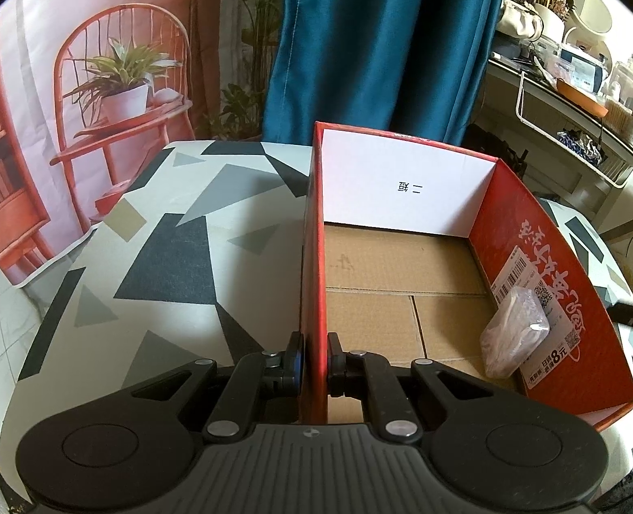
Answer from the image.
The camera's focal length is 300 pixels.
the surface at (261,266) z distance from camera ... 292 mm.
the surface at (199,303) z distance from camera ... 252 mm.
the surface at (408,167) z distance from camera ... 296 mm.
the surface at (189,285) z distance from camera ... 264 mm.
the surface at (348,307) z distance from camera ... 269 mm.
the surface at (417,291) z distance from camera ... 289 mm.
